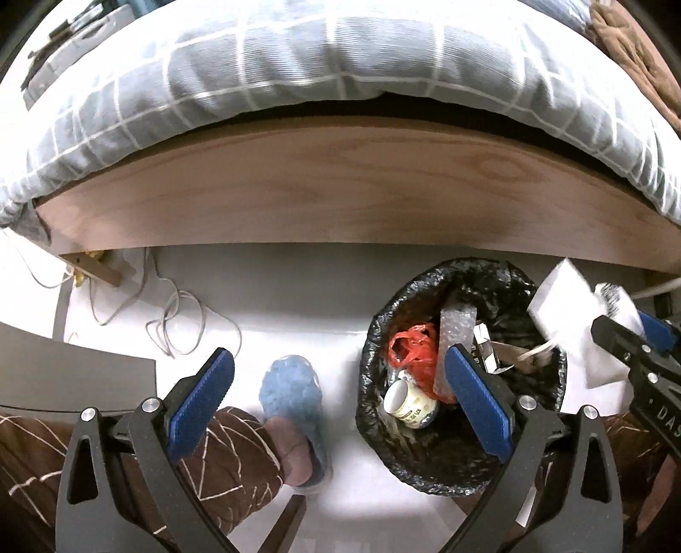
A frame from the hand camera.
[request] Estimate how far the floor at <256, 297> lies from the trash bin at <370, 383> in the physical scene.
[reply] 14.9in.
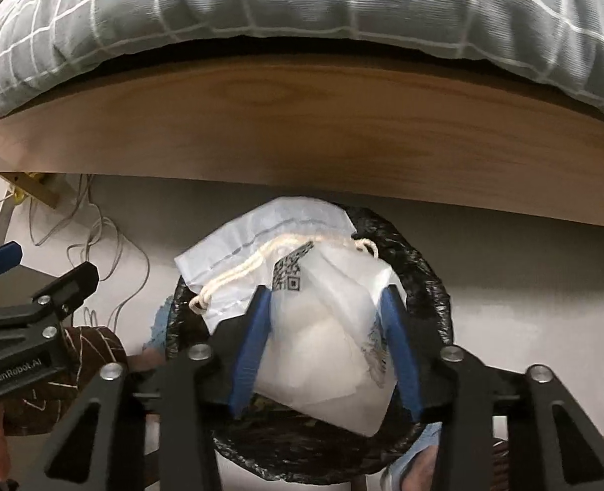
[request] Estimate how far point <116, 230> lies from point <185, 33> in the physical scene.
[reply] 25.7in.
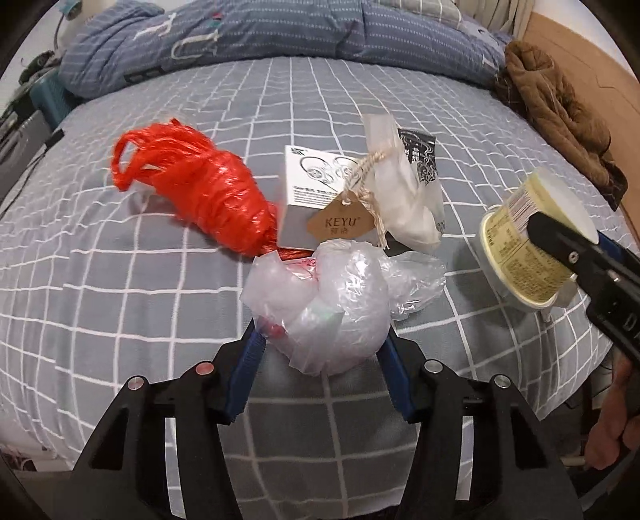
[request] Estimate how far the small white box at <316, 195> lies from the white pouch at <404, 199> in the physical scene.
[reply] 2.1in.
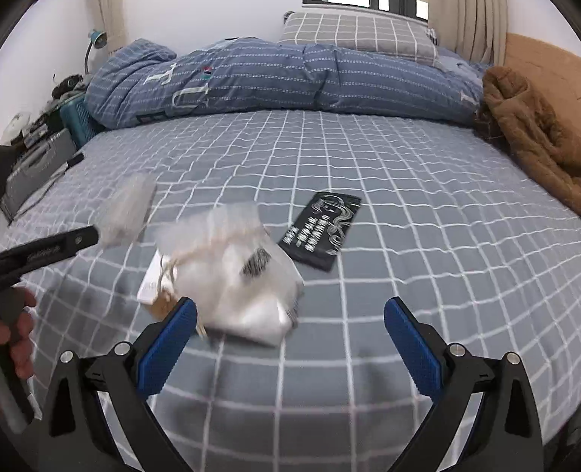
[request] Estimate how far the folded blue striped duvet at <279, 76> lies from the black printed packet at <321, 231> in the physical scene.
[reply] 21.9in.
